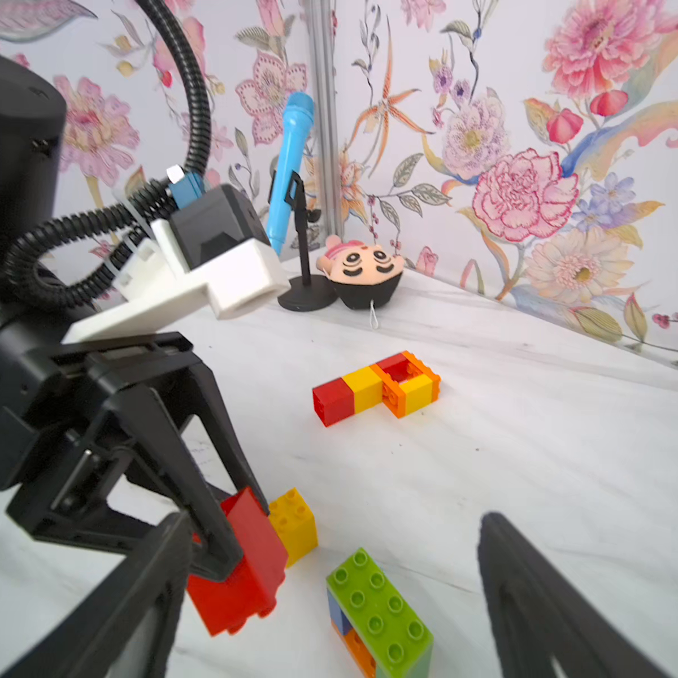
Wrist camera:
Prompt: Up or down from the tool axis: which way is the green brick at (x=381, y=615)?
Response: Move down.

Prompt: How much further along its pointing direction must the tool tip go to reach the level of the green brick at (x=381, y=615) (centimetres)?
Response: Roughly 6.8 cm ahead of the tips.

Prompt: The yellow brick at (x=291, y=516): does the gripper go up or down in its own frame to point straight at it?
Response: Move down.

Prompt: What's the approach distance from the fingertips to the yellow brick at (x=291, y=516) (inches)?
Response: Roughly 5.7 in ahead of the tips.

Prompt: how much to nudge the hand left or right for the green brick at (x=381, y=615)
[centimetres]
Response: Roughly 2.8 cm right.

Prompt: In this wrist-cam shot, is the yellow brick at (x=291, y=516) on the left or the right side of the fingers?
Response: That's left.

